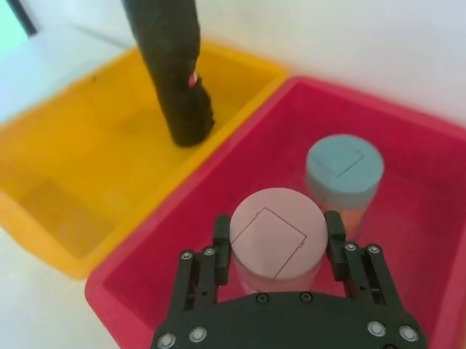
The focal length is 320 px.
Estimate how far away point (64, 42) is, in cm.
54.0
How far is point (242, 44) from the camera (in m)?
0.385
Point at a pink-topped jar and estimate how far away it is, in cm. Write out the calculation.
Location: (276, 238)
Endpoints: (230, 239), (327, 239)
Apparent size = 327 - 230 = 97 px
Actual size ≈ 4.8 cm
Depth = focal length · actual size / apparent size = 320 · 4.8 / 97 = 15.8 cm
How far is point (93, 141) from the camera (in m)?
0.379
